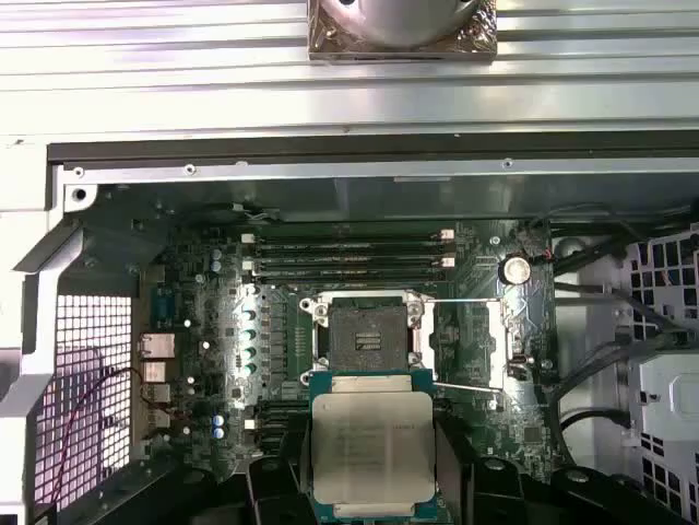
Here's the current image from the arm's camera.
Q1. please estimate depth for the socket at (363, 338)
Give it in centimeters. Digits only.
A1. 32.4

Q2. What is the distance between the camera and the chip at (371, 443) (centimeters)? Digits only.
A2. 15.1

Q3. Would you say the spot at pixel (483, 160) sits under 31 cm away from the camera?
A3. Yes.

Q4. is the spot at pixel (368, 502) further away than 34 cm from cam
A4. No.

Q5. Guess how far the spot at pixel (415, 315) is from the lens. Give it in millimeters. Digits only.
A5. 325

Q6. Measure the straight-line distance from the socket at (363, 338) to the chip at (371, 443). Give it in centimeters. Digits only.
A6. 17.3

